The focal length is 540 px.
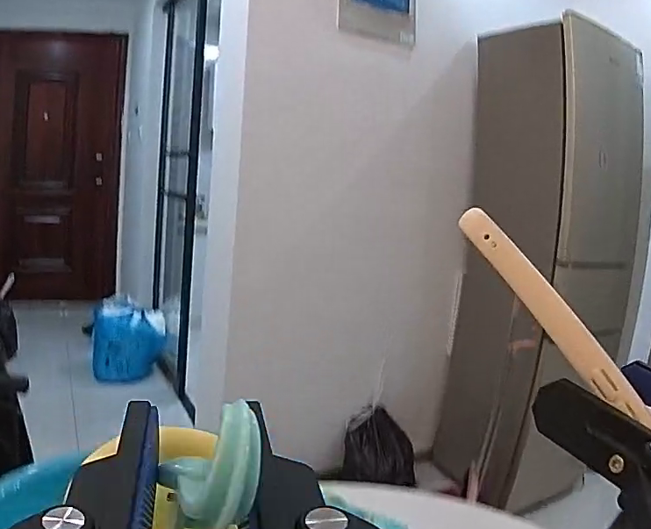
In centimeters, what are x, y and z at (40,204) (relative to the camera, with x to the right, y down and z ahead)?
(-206.0, -45.5, 353.5)

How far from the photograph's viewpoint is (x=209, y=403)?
1.807m

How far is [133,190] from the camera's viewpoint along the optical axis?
3.480 m

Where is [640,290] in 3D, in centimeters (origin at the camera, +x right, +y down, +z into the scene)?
(131.8, 9.5, 195.3)

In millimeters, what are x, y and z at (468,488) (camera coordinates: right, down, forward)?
(527, 751, 1715)

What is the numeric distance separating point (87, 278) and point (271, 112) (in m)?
2.789

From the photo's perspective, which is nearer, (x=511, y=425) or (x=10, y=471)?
(x=10, y=471)

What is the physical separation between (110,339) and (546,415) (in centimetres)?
267.8

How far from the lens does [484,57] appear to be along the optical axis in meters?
1.869

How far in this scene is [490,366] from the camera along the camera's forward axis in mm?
1857

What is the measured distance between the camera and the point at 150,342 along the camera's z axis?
264.3cm

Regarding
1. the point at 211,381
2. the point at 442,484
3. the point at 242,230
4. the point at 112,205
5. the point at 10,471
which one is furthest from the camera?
the point at 112,205

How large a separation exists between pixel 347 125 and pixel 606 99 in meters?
0.919

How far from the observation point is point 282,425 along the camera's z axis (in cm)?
181.0

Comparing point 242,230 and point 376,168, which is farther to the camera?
point 376,168

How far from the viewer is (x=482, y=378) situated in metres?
1.895

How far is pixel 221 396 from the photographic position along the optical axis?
1697 mm

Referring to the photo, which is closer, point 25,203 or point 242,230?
point 242,230

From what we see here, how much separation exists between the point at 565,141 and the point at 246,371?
127.1cm

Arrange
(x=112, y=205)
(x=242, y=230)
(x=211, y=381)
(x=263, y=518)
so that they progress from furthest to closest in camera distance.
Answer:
1. (x=112, y=205)
2. (x=211, y=381)
3. (x=242, y=230)
4. (x=263, y=518)

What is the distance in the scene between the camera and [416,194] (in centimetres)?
188.0

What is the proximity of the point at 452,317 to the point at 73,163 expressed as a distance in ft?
9.688

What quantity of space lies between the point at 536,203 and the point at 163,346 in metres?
1.961
